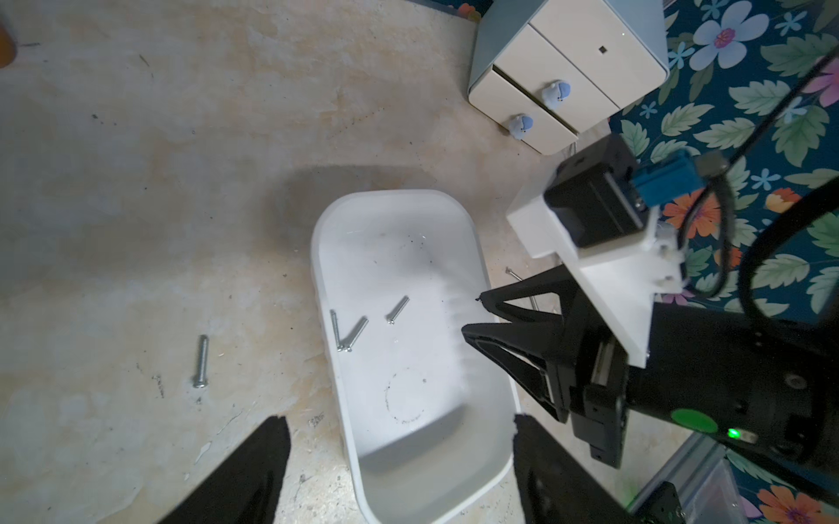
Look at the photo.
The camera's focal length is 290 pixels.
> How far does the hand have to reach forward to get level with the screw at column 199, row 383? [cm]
9.2
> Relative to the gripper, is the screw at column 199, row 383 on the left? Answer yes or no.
Yes.
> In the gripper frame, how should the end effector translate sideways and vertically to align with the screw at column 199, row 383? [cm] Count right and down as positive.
-15.4, 8.3
